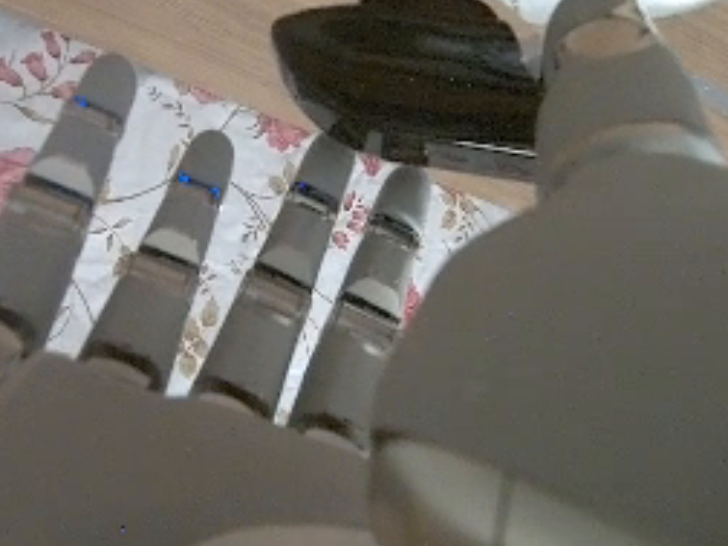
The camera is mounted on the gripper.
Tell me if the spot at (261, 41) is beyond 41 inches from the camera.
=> No.
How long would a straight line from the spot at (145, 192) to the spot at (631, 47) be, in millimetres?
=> 546
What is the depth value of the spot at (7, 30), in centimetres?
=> 53
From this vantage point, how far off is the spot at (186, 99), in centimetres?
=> 61
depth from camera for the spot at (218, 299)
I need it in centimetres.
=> 60
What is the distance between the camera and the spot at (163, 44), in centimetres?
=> 54
